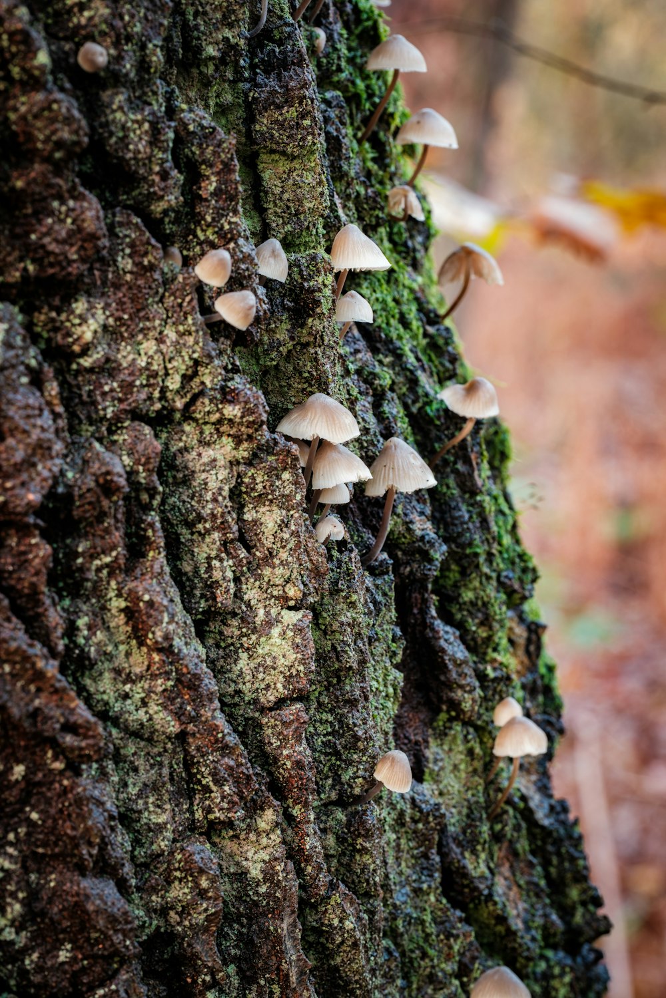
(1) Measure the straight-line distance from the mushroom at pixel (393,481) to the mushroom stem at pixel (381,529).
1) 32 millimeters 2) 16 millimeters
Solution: 2
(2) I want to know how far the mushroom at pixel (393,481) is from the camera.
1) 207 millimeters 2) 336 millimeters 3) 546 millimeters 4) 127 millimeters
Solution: 2
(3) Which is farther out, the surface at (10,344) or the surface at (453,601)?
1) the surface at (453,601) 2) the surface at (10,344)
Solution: 1
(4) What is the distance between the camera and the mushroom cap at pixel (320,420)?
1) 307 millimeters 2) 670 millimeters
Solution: 1
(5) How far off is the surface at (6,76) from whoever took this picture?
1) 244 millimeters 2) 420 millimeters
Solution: 1
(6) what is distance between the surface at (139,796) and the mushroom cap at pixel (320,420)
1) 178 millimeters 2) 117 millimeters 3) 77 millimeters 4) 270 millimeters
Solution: 2
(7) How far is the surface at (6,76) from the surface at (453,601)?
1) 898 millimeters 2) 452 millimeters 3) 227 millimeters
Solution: 3
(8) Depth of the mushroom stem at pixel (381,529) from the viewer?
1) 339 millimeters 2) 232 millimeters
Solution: 1
